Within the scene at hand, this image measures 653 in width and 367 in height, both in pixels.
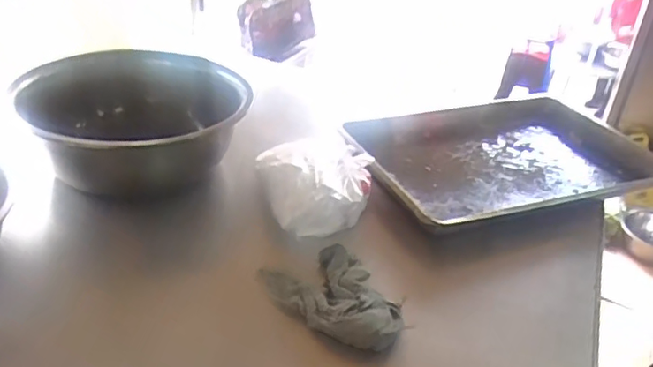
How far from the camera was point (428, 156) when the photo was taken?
47.44 inches

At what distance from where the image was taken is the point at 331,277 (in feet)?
2.775

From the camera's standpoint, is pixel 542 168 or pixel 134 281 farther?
pixel 542 168

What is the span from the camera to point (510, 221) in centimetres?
99.0

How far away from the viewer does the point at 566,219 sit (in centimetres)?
100.6

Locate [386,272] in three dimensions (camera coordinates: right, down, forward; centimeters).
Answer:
(9.2, 13.6, 88.5)

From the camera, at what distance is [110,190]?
100.8 centimetres

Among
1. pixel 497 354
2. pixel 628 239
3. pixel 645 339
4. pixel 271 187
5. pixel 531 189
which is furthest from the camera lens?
pixel 628 239

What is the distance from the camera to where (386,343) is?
72.6 centimetres

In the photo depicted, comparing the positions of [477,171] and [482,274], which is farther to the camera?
[477,171]

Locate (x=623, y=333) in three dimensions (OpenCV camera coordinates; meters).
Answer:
(0.979, 0.494, 1.899)

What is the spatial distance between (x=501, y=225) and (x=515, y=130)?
0.412 meters

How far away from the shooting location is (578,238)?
100.3 cm

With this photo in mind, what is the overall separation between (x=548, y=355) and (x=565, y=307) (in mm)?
107

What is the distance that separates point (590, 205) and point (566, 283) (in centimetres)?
20.0

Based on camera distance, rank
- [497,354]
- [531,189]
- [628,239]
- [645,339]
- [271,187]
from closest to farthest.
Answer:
[497,354] < [271,187] < [531,189] < [645,339] < [628,239]

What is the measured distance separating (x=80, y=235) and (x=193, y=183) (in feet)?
0.685

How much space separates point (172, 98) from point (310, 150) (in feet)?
1.083

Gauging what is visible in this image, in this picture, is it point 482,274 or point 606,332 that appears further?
point 606,332

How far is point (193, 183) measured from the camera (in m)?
1.047

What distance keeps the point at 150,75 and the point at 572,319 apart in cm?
89.3

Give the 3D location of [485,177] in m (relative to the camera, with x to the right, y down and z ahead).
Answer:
(0.325, -0.012, 1.181)

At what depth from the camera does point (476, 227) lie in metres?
0.977
